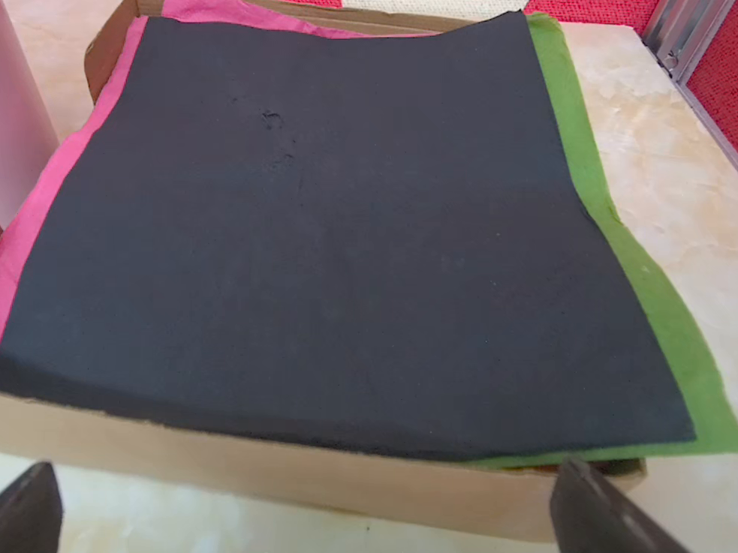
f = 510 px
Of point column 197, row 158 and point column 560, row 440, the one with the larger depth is point column 197, row 158.
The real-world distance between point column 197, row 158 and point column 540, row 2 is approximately 35.2 cm.
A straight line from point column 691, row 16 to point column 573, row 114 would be 27.8 cm long.
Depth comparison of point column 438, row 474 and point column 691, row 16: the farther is point column 691, row 16.
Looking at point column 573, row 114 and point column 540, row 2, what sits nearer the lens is point column 573, row 114.
